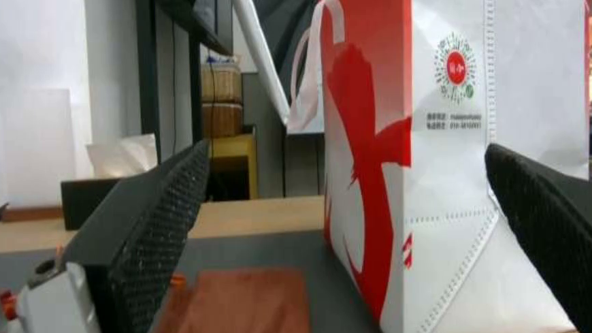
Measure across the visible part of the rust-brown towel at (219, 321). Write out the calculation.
Actual span: about 15.4 cm
Edge pixels: (155, 330), (307, 309)
Span in the image = sqrt((307 - 155)^2 + (330 - 309)^2) = 153 px
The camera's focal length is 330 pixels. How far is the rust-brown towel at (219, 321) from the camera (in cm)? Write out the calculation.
Distance = focal length * actual span / span in the image = 330 * 15.4 / 153 = 33.2 cm
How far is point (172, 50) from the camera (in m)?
1.18
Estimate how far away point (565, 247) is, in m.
0.09
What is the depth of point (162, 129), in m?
1.04
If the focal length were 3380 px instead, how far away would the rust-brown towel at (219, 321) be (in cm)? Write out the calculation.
Distance = focal length * actual span / span in the image = 3380 * 15.4 / 153 = 340.2 cm
